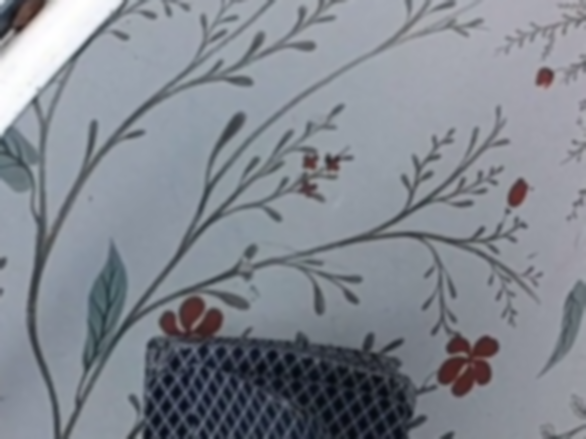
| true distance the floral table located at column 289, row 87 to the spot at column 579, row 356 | 5 inches. |
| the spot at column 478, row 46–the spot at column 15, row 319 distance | 6 inches. |
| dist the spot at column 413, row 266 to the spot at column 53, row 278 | 4 inches. |
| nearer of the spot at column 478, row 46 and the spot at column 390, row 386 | The spot at column 390, row 386. |
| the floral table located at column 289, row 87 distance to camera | 6 inches. |
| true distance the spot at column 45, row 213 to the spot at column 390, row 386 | 4 inches. |
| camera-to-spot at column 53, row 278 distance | 5 inches. |
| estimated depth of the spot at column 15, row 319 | 5 inches. |
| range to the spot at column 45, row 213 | 5 inches. |
